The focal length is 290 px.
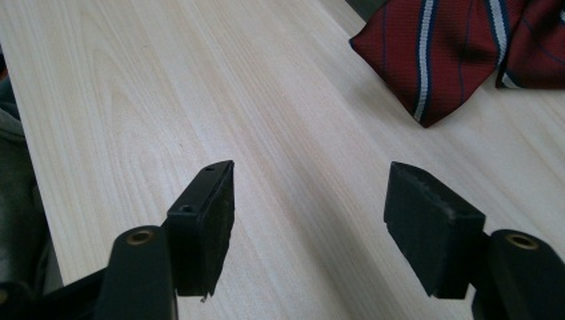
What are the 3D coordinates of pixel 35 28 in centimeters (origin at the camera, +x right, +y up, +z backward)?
(-19.2, 10.2, -22.4)

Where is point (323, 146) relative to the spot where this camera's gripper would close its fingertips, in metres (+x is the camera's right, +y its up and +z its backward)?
(0.014, 0.014, -0.048)

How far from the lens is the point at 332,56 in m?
0.174

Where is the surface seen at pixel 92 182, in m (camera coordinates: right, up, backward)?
(-0.117, -0.014, -0.177)

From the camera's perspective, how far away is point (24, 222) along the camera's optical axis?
0.757 ft

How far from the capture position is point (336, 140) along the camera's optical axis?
6.28 inches

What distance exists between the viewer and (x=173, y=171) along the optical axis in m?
0.170

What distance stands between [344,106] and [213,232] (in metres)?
0.113

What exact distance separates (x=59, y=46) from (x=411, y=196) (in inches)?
10.24

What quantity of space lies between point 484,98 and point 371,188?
78 mm

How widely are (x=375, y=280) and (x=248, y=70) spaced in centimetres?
13.8

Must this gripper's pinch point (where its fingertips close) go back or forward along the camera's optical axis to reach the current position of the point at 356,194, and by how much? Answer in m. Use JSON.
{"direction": "forward", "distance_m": 0.038}

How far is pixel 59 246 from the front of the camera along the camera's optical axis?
0.169 meters

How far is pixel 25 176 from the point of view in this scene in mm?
245

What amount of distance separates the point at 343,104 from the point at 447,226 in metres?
0.108

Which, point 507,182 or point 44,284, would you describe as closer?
point 507,182

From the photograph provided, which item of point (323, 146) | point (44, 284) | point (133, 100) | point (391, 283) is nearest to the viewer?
point (391, 283)

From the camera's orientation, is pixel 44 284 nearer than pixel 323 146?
No

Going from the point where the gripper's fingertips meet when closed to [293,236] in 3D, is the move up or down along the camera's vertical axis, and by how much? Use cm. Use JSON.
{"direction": "down", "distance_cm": 3.3}

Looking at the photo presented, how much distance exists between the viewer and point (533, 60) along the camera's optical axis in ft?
0.454

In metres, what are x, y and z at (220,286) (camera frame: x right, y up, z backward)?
(-0.032, -0.065, -0.148)

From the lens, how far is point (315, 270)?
143mm

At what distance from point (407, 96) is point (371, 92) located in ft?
0.080

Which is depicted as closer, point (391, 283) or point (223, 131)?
point (391, 283)

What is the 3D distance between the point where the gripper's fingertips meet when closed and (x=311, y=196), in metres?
0.044

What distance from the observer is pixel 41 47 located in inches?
8.54

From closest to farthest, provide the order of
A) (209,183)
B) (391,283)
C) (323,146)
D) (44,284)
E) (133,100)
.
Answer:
(209,183), (391,283), (323,146), (133,100), (44,284)
